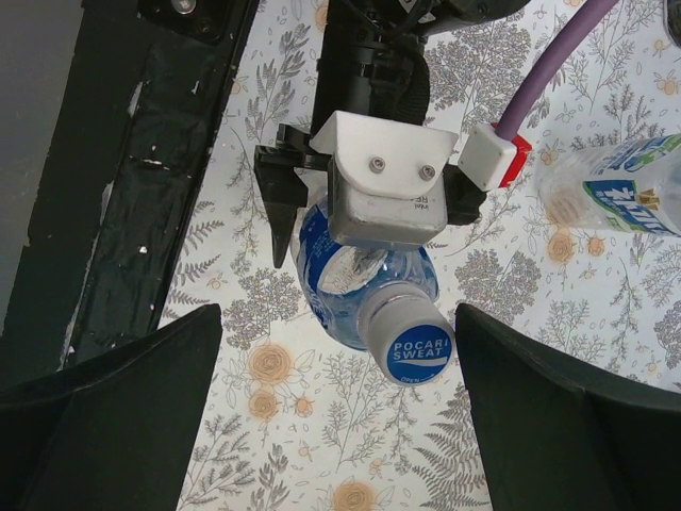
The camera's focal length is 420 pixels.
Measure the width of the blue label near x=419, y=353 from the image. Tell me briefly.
The blue label near x=419, y=353 is roughly 2.4 cm across.
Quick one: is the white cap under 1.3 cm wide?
nope
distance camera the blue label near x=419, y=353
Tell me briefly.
The estimated depth of the blue label near x=419, y=353 from the camera is 14.6 cm.
